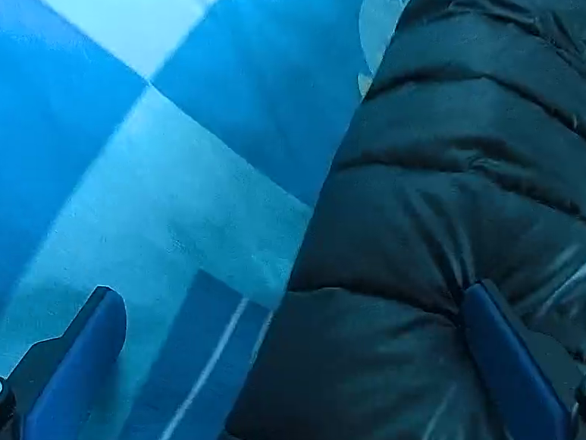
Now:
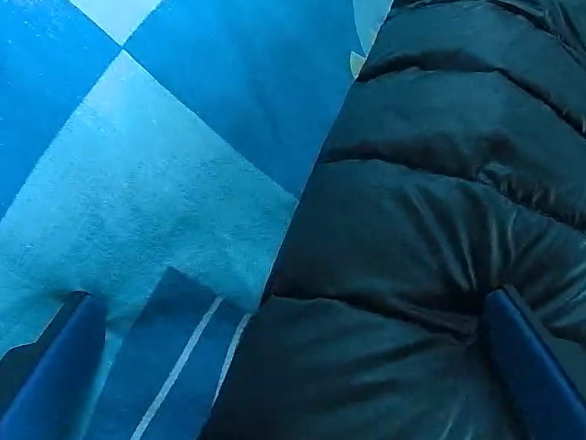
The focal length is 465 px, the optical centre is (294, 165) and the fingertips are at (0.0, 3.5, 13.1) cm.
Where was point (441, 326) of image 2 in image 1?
[437, 307]
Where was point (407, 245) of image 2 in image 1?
[402, 242]
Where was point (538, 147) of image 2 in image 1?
[528, 146]
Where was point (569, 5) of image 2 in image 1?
[561, 10]
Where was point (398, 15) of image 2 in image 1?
[401, 36]
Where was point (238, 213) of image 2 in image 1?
[260, 225]
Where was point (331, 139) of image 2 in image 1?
[340, 153]
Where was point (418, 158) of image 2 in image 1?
[416, 161]
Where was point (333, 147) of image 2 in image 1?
[341, 160]
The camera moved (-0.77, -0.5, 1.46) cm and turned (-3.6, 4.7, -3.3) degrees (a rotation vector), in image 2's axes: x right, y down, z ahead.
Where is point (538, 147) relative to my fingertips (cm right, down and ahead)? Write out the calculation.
In image 1: (528, 146)
Lens distortion: significant, but it mostly cancels in the depth
Corrected for the turn = (528, 146) rotated by (3.6, -4.7, 3.3) degrees = (484, 130)
Disparity in x = 484 - 538 = -54 px
Pixels from centre = 484 - 294 = 190 px
Depth = (focal length · move right - pixels from centre · move ahead) / disparity = (465 · (-0.77) - 190 · 1.46) / (-54) = (-358.05 - 277.4) / (-54) = -635.45 / (-54) = 11.8 cm
Right of the camera ≈ 6.9 cm
Down from the camera ≈ -0.5 cm
From the fingertips = (right, down, depth) - fingertips = (6.9, -0.5, 11.8) - (0.0, 3.5, 13.1) = (6.9, -4.0, -1.3) cm
Between the fingers? no
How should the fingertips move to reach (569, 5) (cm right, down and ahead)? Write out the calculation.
In image 1: (561, 10)
Lens distortion: significant, but it mostly cancels in the depth
Corrected for the turn = (561, 10) rotated by (3.6, -4.7, 3.3) degrees = (526, -1)
Disparity in x = 526 - 569 = -43 px
Pixels from centre = 526 - 294 = 232 px
Depth = (focal length · move right - pixels from centre · move ahead) / disparity = (465 · (-0.77) - 232 · 1.46) / (-43) = (-358.05 - 338.72) / (-43) = -696.77 / (-43) = 16.2 cm
Right of the camera ≈ 11.6 cm
Down from the camera ≈ -6.7 cm
From the fingertips = (right, down, depth) - fingertips = (11.6, -6.7, 16.2) - (0.0, 3.5, 13.1) = (11.6, -10.2, 3.1) cm
Between the fingers? no
